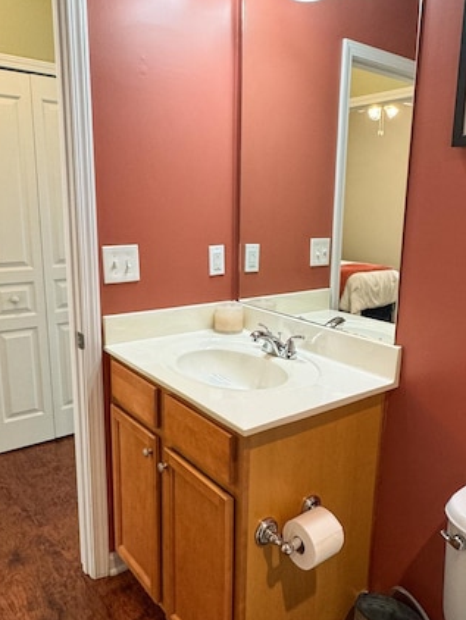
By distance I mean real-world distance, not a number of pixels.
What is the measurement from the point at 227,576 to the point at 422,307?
846mm

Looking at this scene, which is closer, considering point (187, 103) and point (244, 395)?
point (244, 395)

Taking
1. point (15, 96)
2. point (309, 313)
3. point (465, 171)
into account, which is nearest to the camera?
point (465, 171)

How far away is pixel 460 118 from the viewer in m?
1.12

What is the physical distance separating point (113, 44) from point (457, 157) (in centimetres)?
109

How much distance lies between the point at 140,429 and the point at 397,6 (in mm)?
1402

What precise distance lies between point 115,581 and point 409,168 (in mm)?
1741

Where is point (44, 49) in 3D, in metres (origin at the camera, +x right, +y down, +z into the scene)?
(-0.94, -1.32, 2.47)

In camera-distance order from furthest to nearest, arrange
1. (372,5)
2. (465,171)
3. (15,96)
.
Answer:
1. (15,96)
2. (372,5)
3. (465,171)

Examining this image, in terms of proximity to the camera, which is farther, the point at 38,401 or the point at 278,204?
the point at 38,401

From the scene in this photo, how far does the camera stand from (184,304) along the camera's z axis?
182 cm

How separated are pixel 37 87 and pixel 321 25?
159 cm

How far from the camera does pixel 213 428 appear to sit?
1.15 meters

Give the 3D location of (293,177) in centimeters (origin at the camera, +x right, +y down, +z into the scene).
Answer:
(23, -49, 174)

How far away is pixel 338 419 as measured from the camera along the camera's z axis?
1252 millimetres

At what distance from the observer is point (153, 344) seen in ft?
5.55

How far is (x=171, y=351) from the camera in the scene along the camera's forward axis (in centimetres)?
160

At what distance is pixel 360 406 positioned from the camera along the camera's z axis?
130cm

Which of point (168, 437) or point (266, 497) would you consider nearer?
point (266, 497)

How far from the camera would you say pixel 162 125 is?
165 centimetres

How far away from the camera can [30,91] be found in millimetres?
2447

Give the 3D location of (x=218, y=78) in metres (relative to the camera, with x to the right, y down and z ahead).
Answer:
(-0.05, -0.84, 1.74)

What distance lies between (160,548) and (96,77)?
1460 mm
